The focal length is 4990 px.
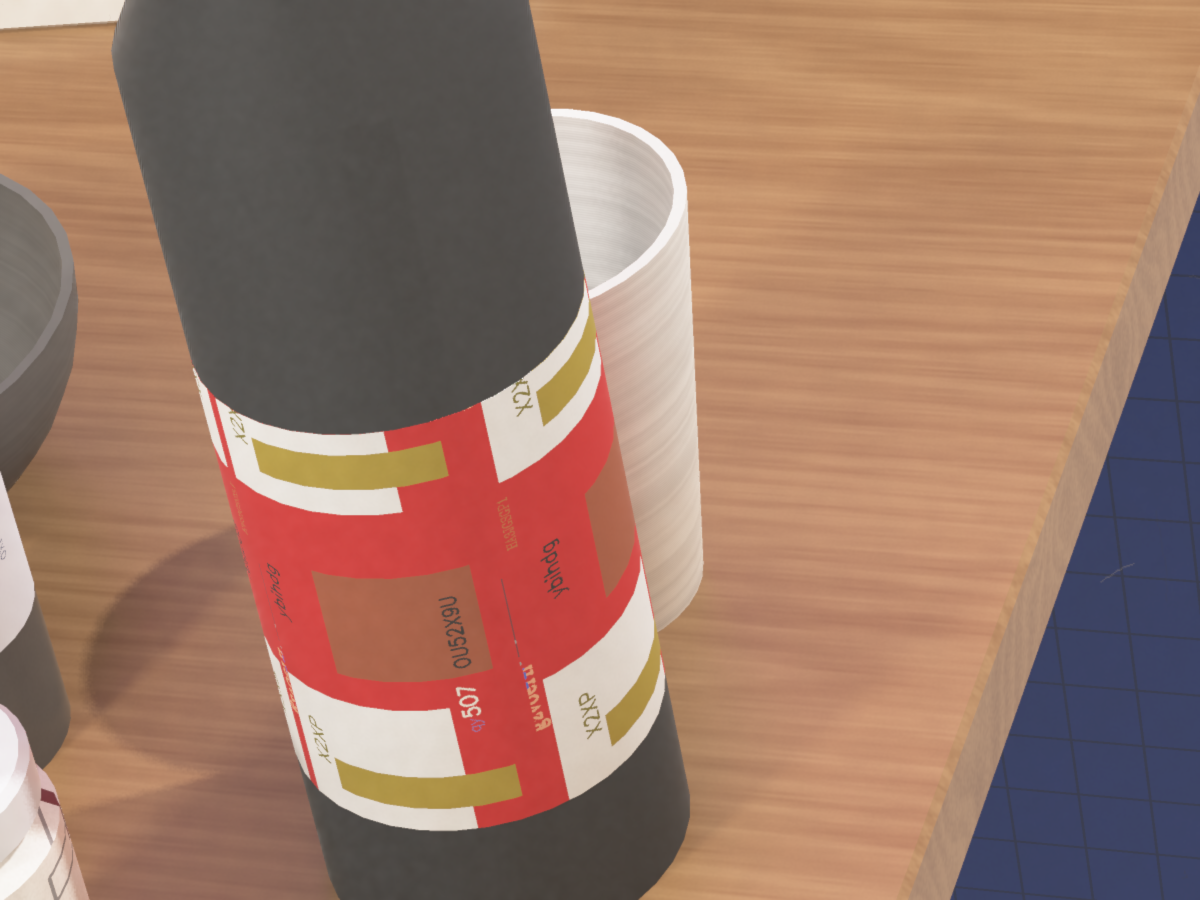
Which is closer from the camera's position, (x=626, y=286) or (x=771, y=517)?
(x=626, y=286)

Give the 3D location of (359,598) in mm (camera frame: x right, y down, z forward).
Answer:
(-52, 32, 1087)

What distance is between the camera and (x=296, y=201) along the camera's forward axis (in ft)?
3.35

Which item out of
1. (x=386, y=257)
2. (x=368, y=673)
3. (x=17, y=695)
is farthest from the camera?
(x=17, y=695)

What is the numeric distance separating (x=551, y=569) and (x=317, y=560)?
0.169 ft

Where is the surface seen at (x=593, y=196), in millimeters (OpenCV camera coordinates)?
(-2, -62, 1221)

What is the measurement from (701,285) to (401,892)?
0.26 meters

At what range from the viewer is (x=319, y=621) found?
109.8 cm

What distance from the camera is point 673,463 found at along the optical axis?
1.21 meters

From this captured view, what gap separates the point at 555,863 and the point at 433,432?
0.13 m

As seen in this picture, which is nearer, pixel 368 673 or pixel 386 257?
pixel 386 257

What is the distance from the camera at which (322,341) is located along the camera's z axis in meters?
1.04

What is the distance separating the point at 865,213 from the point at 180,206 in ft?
1.17

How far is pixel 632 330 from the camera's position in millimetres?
1166

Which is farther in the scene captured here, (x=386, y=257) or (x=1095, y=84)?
(x=1095, y=84)

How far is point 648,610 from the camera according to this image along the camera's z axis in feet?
3.73

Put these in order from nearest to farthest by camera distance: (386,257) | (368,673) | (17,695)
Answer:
(386,257)
(368,673)
(17,695)

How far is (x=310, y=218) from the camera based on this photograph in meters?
1.02

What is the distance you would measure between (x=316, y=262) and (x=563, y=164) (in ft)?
0.65

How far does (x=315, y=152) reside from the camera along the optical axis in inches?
39.83

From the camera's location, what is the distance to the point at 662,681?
1151mm

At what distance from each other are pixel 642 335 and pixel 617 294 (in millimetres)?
18

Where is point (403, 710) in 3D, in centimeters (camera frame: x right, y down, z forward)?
(-4.4, 5.8, 110.6)
